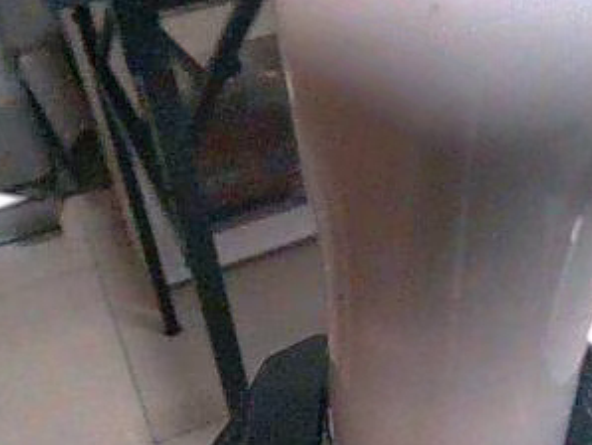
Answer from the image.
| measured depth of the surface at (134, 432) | 1.07 metres. |
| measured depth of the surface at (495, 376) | 0.06 metres. |
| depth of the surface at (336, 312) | 0.06 metres. |
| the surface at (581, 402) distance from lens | 0.07 metres. |
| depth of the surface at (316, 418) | 0.07 metres. |
